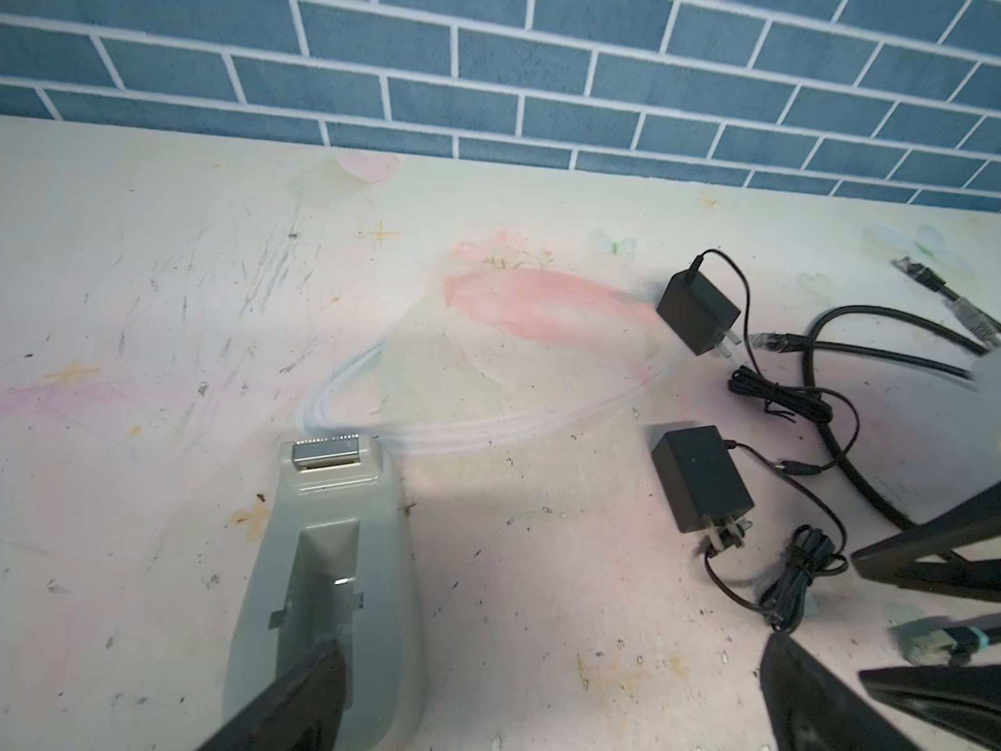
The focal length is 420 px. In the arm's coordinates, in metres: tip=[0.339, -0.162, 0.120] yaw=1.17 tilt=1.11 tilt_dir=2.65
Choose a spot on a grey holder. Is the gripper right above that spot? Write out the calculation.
Grey holder: pixel (334, 572)
Where the gripper would land: (496, 699)
Error right in the image ≈ -0.072 m
Error up in the image ≈ 0.040 m
Image right, in the arm's axes = (cos(yaw), sin(yaw)) = (cos(1.17), sin(1.17)) = (0.390, 0.921)
Image up, in the arm's axes = (-sin(yaw), cos(yaw)) = (-0.921, 0.390)
Move = error right × image right + error up × image up = -0.072 × (0.390, 0.921) + 0.040 × (-0.921, 0.390) = (-0.065, -0.051) m
Goal = tip + move = (0.339, -0.162) + (-0.065, -0.051) = (0.274, -0.213) m
Length of the move = √((-0.065)² + (-0.051)²) = 0.083 m
Lined up (within 0.02 m)? 0.083 ≥ 0.02, so no
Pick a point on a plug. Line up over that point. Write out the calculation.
Plug: pixel (701, 314)
Where the gripper would land: (496, 699)
Error right in the image ≈ 0.127 m
Error up in the image ≈ 0.215 m
Image right, in the arm's axes = (cos(yaw), sin(yaw)) = (cos(1.17), sin(1.17)) = (0.390, 0.921)
Image up, in the arm's axes = (-sin(yaw), cos(yaw)) = (-0.921, 0.390)
Move = error right × image right + error up × image up = 0.127 × (0.390, 0.921) + 0.215 × (-0.921, 0.390) = (-0.148, 0.201) m
Goal = tip + move = (0.339, -0.162) + (-0.148, 0.201) = (0.191, 0.039) m
Length of the move = √((-0.148)² + 0.201²) = 0.250 m
Lined up to begin with (within 0.02 m)? 0.250 ≥ 0.02, so no
